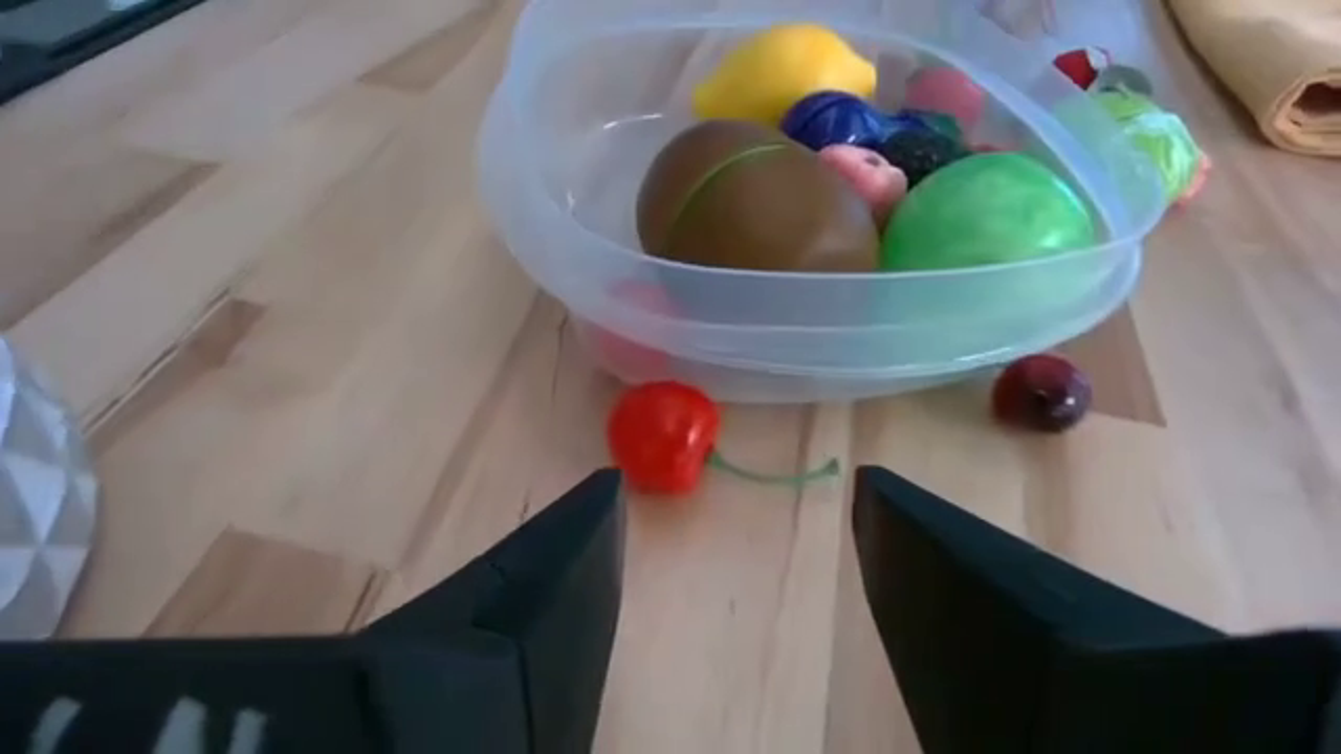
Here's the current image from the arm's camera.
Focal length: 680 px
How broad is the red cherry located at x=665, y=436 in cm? Just about 2.4 centimetres.
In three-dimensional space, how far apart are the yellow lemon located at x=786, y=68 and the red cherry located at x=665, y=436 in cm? approx 14.6 centimetres
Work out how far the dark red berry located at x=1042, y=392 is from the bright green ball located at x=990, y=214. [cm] 4.8 centimetres
